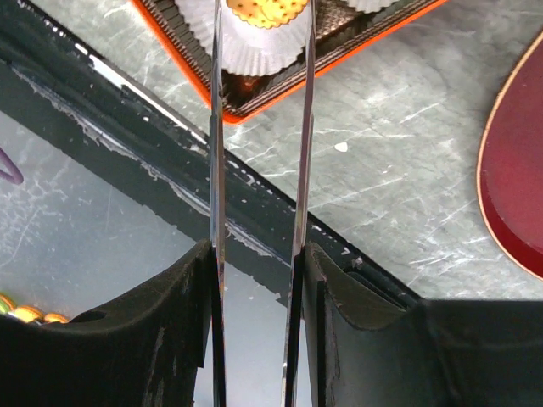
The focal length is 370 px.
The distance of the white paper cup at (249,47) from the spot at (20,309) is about 58.7 centimetres.
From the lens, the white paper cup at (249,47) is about 26.1 centimetres away.
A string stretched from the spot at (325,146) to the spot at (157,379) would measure 26.4 centimetres.
